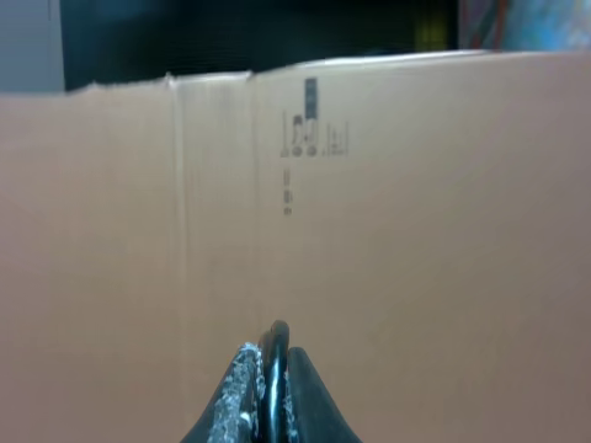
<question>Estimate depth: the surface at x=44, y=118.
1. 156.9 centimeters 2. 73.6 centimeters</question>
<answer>2</answer>
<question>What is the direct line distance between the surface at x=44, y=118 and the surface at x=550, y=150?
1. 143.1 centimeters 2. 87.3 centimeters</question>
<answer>2</answer>
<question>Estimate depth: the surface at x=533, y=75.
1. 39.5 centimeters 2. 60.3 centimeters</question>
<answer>2</answer>
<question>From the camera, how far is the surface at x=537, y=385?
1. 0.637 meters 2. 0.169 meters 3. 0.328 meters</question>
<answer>1</answer>
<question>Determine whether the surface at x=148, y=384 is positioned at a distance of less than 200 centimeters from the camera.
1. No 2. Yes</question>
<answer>2</answer>
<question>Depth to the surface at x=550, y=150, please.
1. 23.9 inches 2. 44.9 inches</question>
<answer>1</answer>
